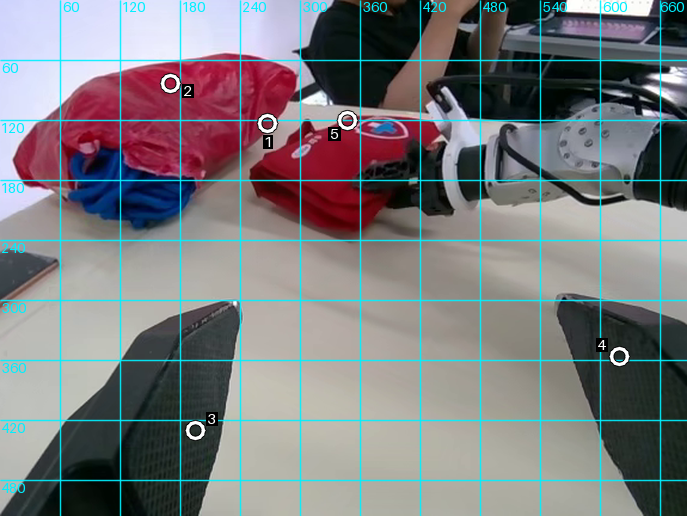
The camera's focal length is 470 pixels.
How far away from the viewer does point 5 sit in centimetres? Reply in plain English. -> It's about 53.9 cm away.
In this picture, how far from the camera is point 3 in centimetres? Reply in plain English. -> That's 7.5 cm.
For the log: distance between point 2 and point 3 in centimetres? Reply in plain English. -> My estimate is 52.3 cm.
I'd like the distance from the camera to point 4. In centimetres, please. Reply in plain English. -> Estimated at 7.6 cm.
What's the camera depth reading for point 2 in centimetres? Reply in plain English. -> About 52.0 cm.
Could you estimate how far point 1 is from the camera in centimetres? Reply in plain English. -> 60.3 cm from the camera.
